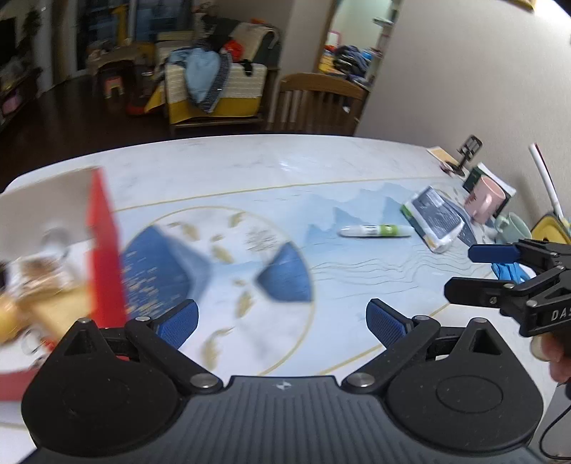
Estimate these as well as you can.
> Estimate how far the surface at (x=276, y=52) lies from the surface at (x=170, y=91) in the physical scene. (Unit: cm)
About 83.4 centimetres
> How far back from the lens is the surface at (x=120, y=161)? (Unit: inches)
About 16.3 inches
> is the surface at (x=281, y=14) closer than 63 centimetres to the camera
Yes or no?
No
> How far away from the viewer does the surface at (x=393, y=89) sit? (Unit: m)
About 0.961 metres
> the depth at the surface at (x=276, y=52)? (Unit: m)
About 1.656 metres
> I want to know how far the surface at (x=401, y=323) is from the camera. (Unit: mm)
About 94 millimetres
